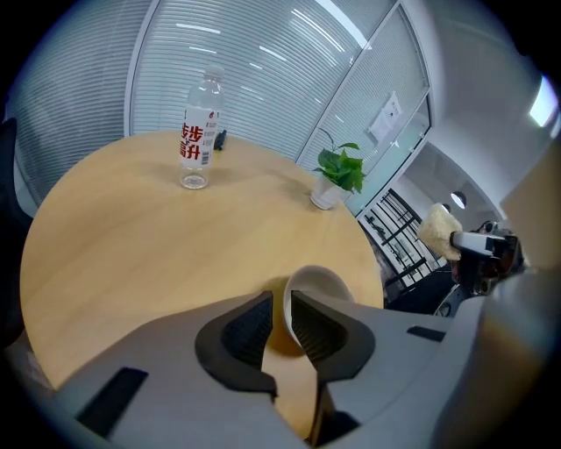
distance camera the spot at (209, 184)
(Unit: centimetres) 27.9
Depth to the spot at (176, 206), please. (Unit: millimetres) 201
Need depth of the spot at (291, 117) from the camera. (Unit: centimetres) 67.5
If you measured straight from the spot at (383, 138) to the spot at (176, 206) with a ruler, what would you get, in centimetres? 179.0
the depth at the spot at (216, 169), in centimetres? 33.0
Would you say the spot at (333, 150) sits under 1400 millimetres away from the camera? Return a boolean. True
